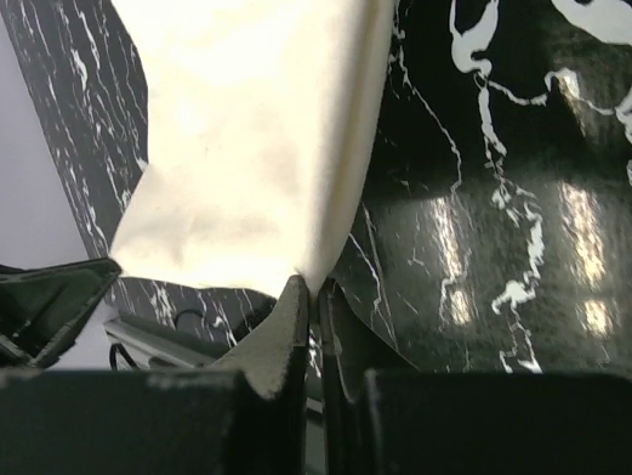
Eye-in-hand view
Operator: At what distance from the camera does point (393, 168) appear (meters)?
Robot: Around 0.224 m
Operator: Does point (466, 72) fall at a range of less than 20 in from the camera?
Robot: Yes
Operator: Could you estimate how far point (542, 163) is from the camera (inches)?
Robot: Around 6.7 in
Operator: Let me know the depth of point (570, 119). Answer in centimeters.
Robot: Around 15.9 cm
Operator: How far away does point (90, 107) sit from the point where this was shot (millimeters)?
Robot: Around 499 mm
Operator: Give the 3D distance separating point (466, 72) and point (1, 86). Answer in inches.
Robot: Around 28.2 in
